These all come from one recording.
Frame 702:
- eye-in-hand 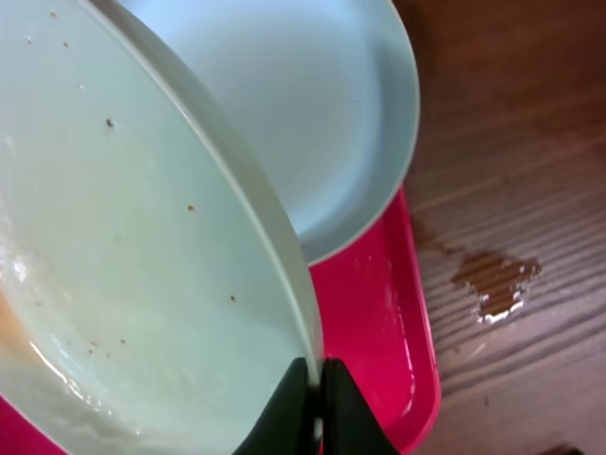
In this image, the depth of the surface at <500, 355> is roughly 28.8 centimetres.
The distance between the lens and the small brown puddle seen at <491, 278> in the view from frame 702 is 28.0 centimetres.
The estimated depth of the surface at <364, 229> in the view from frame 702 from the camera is 23.5 centimetres.
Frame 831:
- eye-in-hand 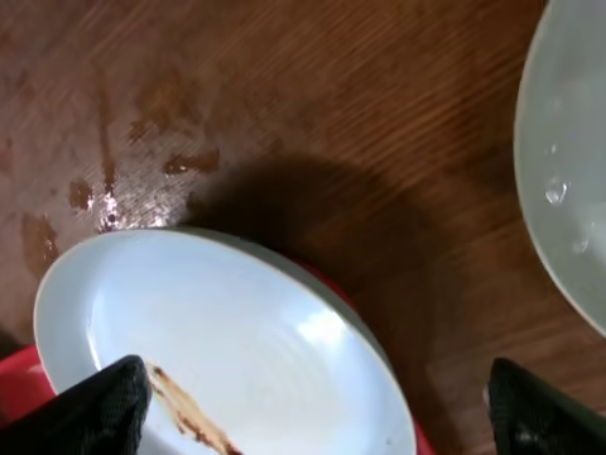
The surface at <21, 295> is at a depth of 25.6 centimetres.
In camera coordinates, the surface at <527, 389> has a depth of 7.6 centimetres.
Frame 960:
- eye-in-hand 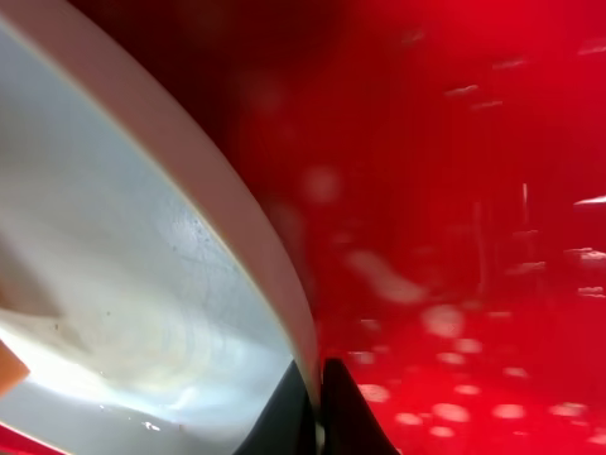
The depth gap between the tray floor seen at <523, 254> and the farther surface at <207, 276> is 2.0 centimetres.
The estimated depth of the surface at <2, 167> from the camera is 9.7 centimetres.
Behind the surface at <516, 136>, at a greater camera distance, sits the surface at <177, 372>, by 6.8 centimetres.
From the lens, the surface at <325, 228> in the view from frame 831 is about 18.1 centimetres away.
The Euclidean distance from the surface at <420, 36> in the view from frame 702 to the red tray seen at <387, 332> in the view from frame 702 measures 19.3 centimetres.
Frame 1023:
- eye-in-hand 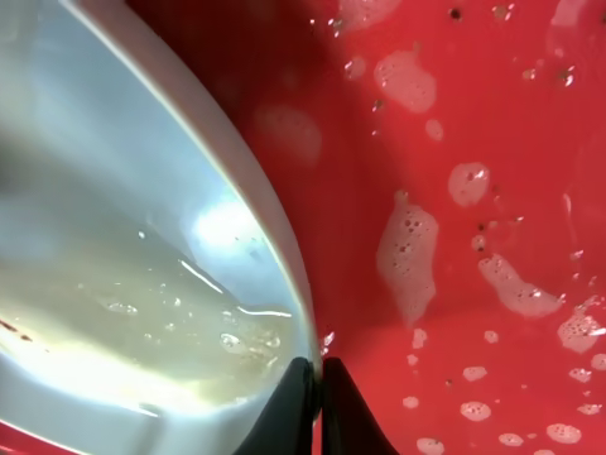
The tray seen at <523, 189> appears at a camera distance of 6.9 centimetres.
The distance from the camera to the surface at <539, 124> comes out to 6.2 centimetres.
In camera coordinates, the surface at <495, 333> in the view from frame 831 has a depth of 16.9 centimetres.
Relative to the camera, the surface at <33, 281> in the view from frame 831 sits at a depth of 24.9 centimetres.
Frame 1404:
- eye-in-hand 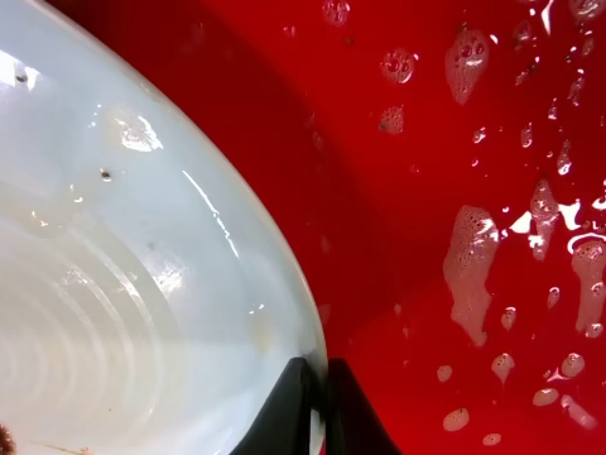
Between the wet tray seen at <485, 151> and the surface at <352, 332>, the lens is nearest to the wet tray seen at <485, 151>.
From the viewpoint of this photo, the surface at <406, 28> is 7.4 centimetres away.
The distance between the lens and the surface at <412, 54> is 7.6 centimetres.
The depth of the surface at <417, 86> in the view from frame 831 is 15.4 centimetres.
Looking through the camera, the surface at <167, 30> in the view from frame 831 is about 18.0 centimetres away.
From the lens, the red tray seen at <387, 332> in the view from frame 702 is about 27.7 centimetres away.
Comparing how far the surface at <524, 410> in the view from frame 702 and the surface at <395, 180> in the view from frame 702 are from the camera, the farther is the surface at <524, 410> in the view from frame 702.
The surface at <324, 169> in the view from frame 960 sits 7.8 centimetres from the camera.
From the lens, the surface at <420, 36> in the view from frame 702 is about 25.4 centimetres away.
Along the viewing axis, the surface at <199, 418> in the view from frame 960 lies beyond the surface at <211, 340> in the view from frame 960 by 2.9 centimetres.
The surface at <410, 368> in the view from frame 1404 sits 11.6 centimetres from the camera.
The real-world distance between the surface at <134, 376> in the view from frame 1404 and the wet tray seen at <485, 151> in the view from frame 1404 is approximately 10.2 centimetres.
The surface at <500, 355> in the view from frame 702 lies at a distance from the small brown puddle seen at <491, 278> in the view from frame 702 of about 5.8 centimetres.
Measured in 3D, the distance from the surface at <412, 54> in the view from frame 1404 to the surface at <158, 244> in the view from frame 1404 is 6.7 centimetres.
